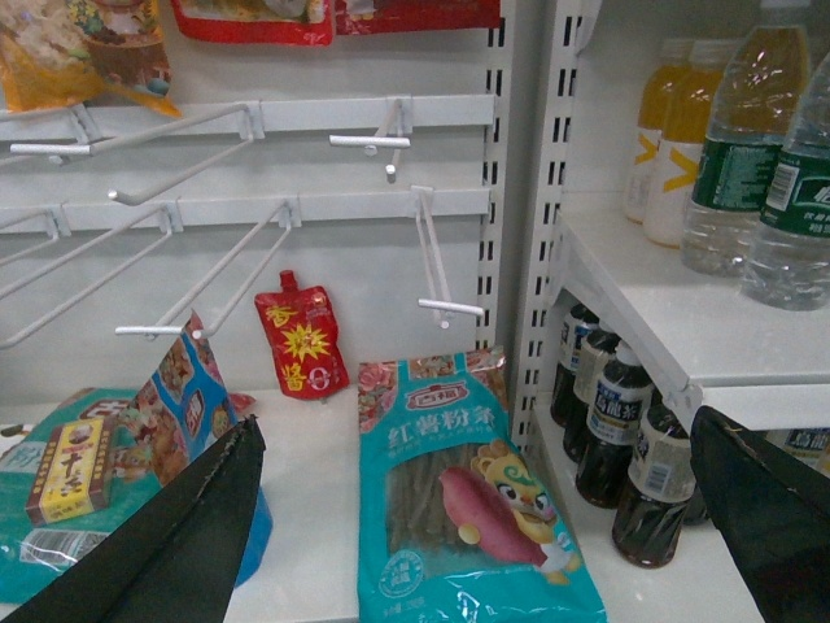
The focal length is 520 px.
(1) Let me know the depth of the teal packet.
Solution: The depth of the teal packet is 19.8 inches.
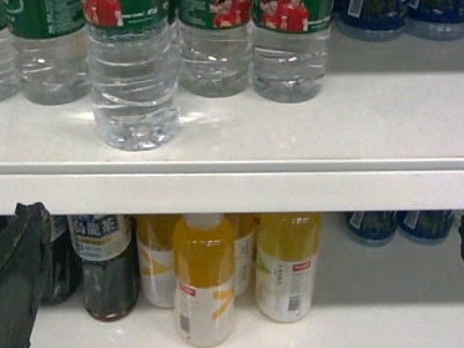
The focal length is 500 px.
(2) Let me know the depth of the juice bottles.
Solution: The depth of the juice bottles is 19.2 inches.
